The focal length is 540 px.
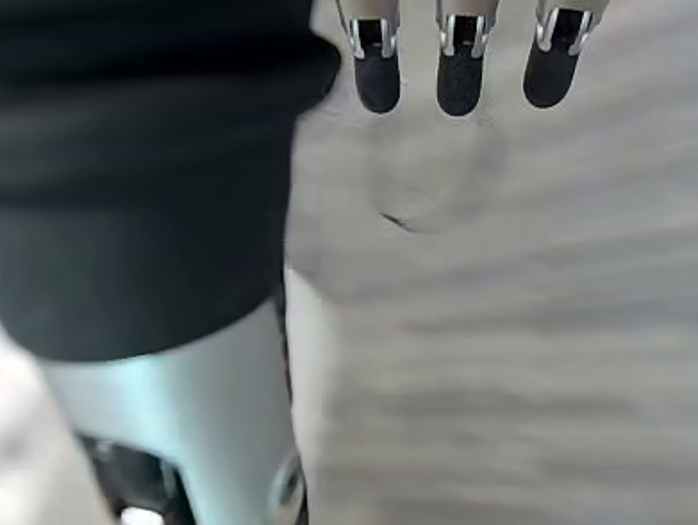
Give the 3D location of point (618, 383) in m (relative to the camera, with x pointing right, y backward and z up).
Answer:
(0.329, -0.631, -0.148)

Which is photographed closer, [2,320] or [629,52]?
[2,320]

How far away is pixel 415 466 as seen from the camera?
78.5cm

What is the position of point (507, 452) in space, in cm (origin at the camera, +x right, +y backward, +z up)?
(20.9, -70.1, -25.0)

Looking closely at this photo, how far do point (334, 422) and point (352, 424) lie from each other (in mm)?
38

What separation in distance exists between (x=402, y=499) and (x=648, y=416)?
1.194 feet

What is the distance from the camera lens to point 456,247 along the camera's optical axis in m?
0.810

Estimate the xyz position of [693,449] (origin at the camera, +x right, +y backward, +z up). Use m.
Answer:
(0.378, -0.560, -0.206)

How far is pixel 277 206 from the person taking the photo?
0.233 feet

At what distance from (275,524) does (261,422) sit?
1.9 cm

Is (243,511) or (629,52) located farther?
(629,52)

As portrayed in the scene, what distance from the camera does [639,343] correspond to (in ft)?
2.050

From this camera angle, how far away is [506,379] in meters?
0.722

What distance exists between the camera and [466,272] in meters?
0.791

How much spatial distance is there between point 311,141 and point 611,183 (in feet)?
1.961

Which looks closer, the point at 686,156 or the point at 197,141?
the point at 197,141

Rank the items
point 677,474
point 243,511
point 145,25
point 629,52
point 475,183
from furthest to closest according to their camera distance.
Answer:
point 475,183 > point 629,52 > point 677,474 > point 243,511 > point 145,25

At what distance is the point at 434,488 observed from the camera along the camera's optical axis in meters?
0.756

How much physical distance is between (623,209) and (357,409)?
0.505 metres

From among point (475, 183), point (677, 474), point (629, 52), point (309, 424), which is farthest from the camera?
point (309, 424)

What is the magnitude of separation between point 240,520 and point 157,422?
2.1cm

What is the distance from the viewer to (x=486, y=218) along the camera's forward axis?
783 millimetres

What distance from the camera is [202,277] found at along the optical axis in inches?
2.61
